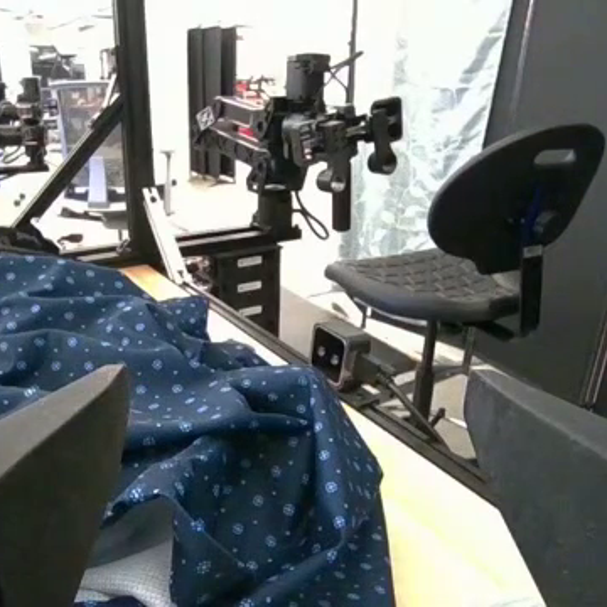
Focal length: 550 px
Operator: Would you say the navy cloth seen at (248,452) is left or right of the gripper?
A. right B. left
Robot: B.
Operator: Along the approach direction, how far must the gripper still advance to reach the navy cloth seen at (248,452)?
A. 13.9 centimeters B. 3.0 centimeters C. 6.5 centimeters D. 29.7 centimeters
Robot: A.
